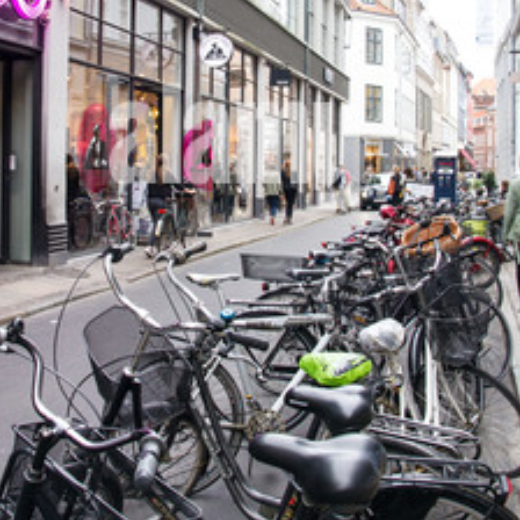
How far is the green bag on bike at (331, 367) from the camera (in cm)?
285.9
